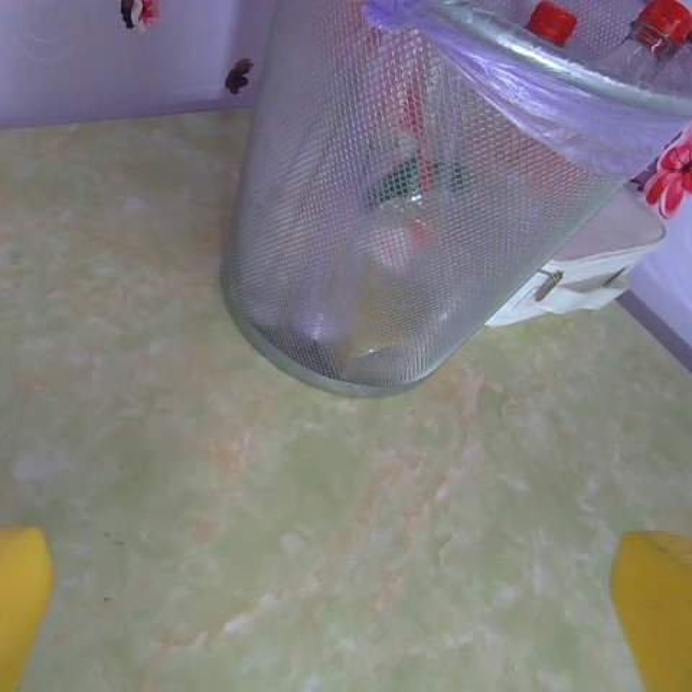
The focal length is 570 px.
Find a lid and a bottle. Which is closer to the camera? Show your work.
Lid: pixel (551, 22), depth ~ 37.9 cm
Bottle: pixel (663, 25), depth ~ 33.1 cm
Compare the depths: 33.1 < 37.9
Closer: bottle
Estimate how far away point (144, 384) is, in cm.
38.7
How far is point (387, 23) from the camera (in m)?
0.235
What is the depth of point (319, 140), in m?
0.299
